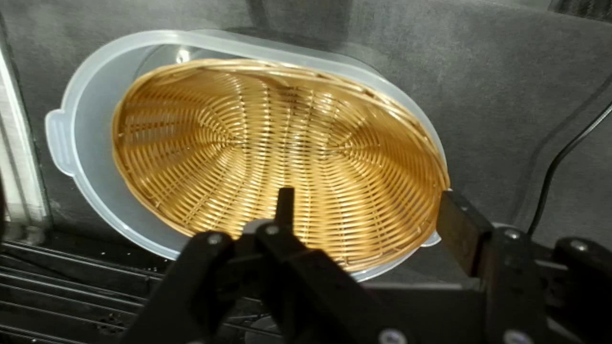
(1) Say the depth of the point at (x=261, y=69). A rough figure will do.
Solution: 18 centimetres
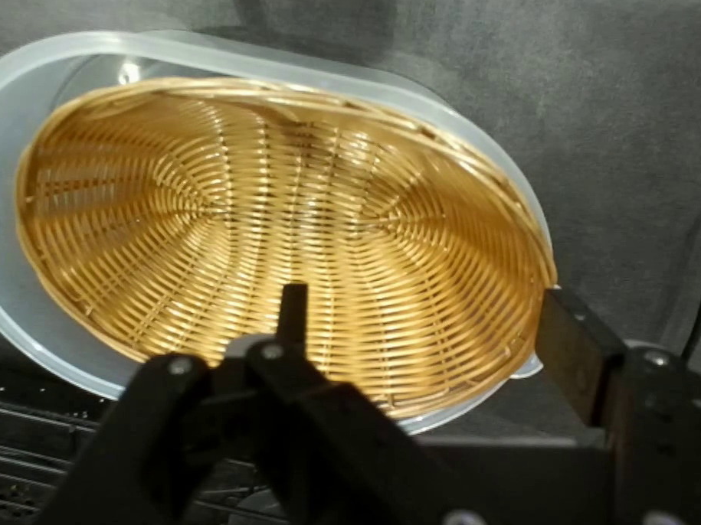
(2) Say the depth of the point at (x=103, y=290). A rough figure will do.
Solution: 25 centimetres
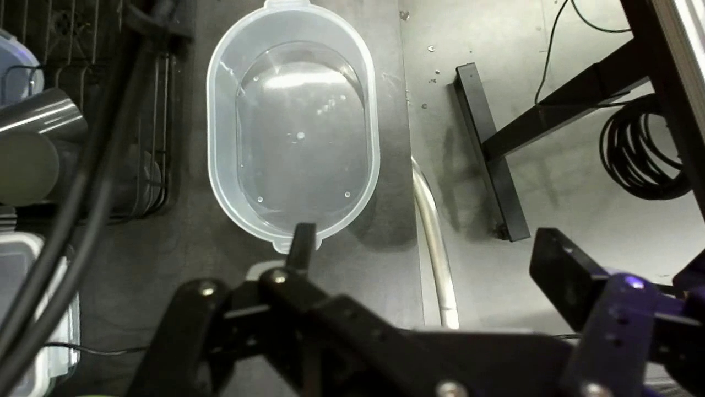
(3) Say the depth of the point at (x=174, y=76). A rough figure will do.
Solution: 49 centimetres
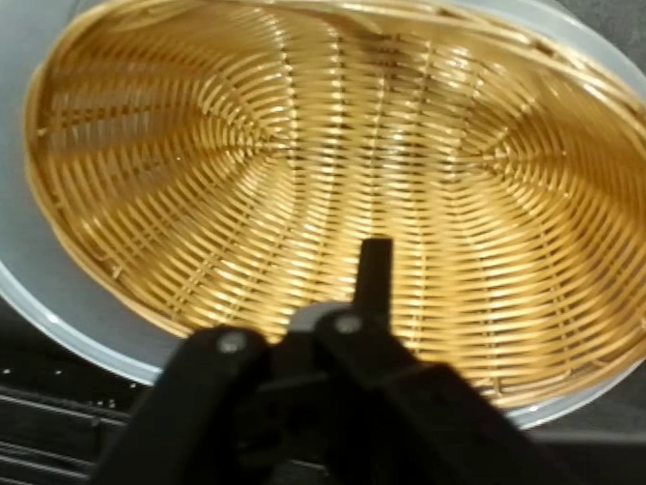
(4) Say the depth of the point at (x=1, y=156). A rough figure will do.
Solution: 28 centimetres
